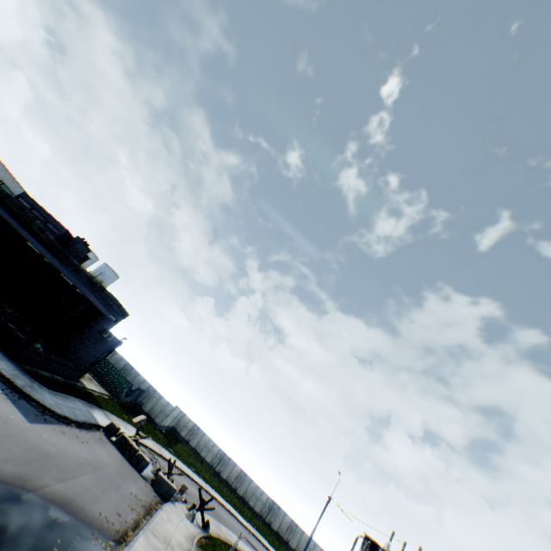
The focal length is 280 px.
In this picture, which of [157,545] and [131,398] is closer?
[157,545]

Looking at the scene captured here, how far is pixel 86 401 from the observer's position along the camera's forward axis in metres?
23.4

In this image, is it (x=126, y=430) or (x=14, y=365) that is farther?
(x=126, y=430)

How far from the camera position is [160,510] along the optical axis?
16.7m

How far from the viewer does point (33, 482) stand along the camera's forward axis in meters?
10.3

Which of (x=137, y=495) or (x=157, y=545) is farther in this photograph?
(x=137, y=495)

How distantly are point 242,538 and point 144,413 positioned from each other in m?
19.6

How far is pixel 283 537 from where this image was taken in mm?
43562

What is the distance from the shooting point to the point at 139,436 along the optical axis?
23172 millimetres

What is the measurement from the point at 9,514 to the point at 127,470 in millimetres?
11911

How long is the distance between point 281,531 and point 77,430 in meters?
43.0

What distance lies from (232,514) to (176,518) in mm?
19668

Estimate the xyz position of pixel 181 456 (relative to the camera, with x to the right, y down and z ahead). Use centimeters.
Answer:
(-1241, 2387, 3628)

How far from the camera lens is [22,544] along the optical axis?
25.8 ft

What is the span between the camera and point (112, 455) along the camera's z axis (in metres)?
18.6

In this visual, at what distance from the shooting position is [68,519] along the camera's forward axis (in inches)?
401

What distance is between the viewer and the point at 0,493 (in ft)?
28.6

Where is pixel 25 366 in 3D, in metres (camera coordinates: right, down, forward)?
(-16.98, 6.17, 18.70)

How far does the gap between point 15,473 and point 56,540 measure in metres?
2.91

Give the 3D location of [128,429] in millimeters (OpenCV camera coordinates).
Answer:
(-14136, 14799, 26531)

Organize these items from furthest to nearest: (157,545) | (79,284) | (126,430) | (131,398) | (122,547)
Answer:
(131,398) → (126,430) → (79,284) → (157,545) → (122,547)

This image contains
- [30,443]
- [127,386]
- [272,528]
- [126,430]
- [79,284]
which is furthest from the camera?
[272,528]

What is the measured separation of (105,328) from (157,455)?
14.2m
